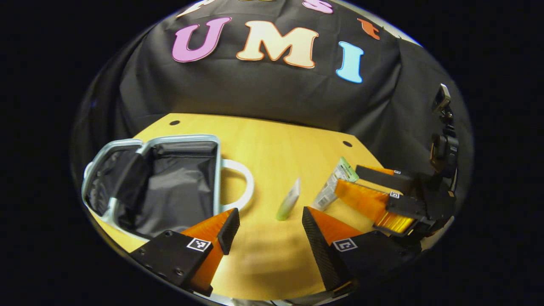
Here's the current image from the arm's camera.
Question: which is nearer, the green-capped tube at column 289, row 204 or the open suitcase at column 170, row 178
1) the green-capped tube
2) the open suitcase
Answer: 1) the green-capped tube

Question: From the camera's point of view, is pixel column 300, row 56 or pixel column 190, row 112 farther away?
1) pixel column 300, row 56
2) pixel column 190, row 112
Answer: 2) pixel column 190, row 112

Question: distance camera pixel column 290, row 119
1) 0.325 m
2) 1.365 m
3) 0.666 m
4) 0.159 m
Answer: 3) 0.666 m

Question: Is pixel column 301, row 182 nearer the camera than pixel column 185, row 133, or is it the reverse?
1) pixel column 185, row 133
2) pixel column 301, row 182
Answer: 2) pixel column 301, row 182

Question: Would you say pixel column 177, row 130 lies more than 0.79 m from where the camera is?
1) No
2) Yes
Answer: 1) No

Question: How far away from the viewer does pixel column 180, row 88 sit?
1) 0.878 m
2) 2.747 m
3) 1.553 m
4) 0.496 m
Answer: 4) 0.496 m

Question: Distance between the green-capped tube at column 289, row 204 and the open suitcase at column 170, row 178 please
1) 0.188 m
2) 0.282 m
3) 0.422 m
4) 0.125 m
Answer: 2) 0.282 m

